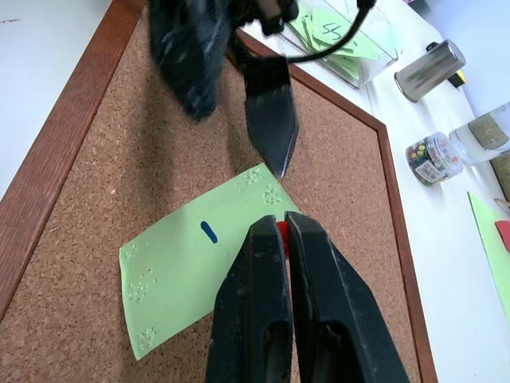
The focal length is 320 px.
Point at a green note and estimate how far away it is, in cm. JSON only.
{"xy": [174, 269], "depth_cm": 11.5}
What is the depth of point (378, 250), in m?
0.260
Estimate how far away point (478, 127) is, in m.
0.485
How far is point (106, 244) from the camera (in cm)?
14.0
